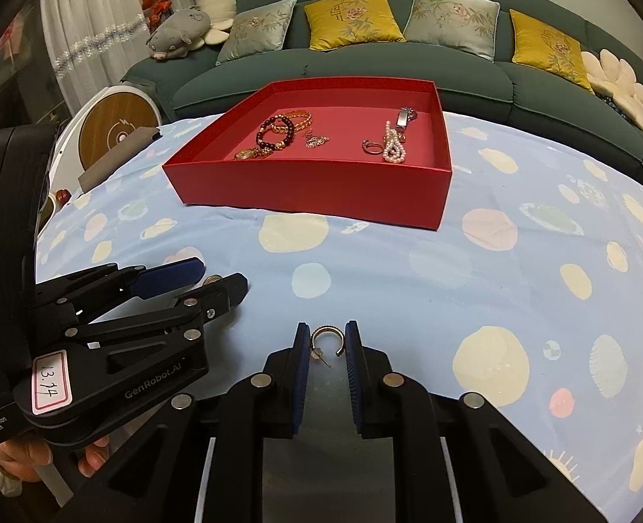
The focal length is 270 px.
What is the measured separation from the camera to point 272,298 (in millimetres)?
161

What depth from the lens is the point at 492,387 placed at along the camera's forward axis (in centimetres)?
10.5

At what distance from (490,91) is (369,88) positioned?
600mm

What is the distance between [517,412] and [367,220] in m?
0.160

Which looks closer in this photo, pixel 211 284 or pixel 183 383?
pixel 183 383

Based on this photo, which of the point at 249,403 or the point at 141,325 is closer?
the point at 249,403

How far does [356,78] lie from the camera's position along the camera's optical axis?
11.64 inches

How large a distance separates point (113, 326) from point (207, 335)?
0.071m

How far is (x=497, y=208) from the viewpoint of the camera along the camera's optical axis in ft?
0.587

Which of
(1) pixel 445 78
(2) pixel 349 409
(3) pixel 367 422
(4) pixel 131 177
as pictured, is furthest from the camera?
(1) pixel 445 78

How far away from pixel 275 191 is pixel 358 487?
0.638 feet

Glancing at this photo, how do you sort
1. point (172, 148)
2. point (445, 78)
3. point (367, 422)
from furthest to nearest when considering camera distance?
point (445, 78) → point (172, 148) → point (367, 422)

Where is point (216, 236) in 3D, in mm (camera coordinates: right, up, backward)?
(-86, 20, -203)

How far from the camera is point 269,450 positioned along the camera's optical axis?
10.5 centimetres

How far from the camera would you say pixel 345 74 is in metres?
0.704

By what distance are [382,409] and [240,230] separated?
171 millimetres

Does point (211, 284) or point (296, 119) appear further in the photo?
point (296, 119)

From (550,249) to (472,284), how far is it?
0.087 meters

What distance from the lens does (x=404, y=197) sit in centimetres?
16.0

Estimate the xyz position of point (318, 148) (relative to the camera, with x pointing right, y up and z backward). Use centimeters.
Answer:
(-0.4, 12.0, -26.5)

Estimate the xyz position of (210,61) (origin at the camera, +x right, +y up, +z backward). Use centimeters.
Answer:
(-61.1, 108.9, -104.8)

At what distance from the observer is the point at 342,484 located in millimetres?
90

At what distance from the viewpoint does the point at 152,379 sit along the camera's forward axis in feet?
0.229
